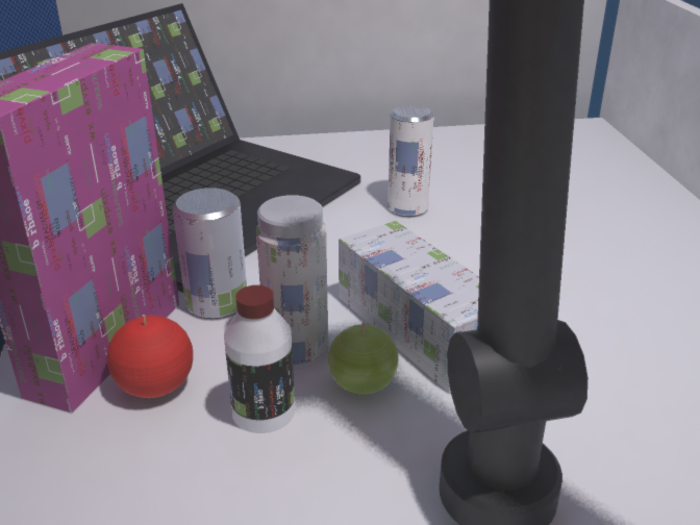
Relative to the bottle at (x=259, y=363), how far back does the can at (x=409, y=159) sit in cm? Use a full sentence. The depth of the can at (x=409, y=159) minus the depth of the bottle at (x=259, y=363) comes out to 32.7 cm.
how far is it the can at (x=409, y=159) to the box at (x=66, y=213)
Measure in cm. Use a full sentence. Taking depth into account, the can at (x=409, y=159) and the box at (x=66, y=213) are 45.0 cm apart.
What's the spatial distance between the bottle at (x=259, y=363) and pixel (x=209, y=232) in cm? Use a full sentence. Pixel (x=209, y=232) lies at a distance from the bottle at (x=259, y=363) of about 17.7 cm.
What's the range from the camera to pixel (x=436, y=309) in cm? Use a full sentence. Relative to the camera, pixel (x=436, y=309) sits at a depth of 68.1 cm.
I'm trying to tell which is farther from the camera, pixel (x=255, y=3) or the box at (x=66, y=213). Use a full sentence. Between pixel (x=255, y=3) and the box at (x=66, y=213), the greater distance from the camera belongs to pixel (x=255, y=3).
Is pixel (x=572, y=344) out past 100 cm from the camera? No.
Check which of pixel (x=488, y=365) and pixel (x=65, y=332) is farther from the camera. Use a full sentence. Of pixel (x=488, y=365) and pixel (x=65, y=332), the more distant from the viewpoint is pixel (x=65, y=332).
